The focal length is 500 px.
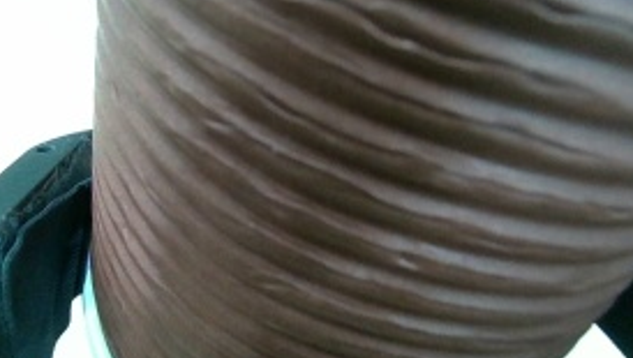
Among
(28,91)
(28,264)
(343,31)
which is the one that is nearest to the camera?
(343,31)

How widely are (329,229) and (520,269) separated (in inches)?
0.74

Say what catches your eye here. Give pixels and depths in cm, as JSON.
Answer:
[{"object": "cup", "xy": [396, 130], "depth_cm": 4.4}]

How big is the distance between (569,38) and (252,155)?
2.8 centimetres

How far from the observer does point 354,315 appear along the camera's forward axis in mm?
51

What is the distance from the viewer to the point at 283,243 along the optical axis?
4.9 cm

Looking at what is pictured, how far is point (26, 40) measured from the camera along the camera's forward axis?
0.574ft

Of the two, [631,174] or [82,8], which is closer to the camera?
[631,174]

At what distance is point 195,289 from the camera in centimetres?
5.6

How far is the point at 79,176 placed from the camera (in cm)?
7.9

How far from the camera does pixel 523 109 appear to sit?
0.04m

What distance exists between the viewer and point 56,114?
173 mm

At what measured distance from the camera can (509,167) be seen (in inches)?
1.80

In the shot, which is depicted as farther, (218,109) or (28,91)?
(28,91)

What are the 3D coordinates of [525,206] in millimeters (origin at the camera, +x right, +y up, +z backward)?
(19, -2, -47)

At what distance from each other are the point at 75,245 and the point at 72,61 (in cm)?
12.6

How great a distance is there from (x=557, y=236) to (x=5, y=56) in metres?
0.19

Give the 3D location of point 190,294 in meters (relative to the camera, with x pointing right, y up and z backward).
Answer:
(-0.014, -0.013, -0.056)
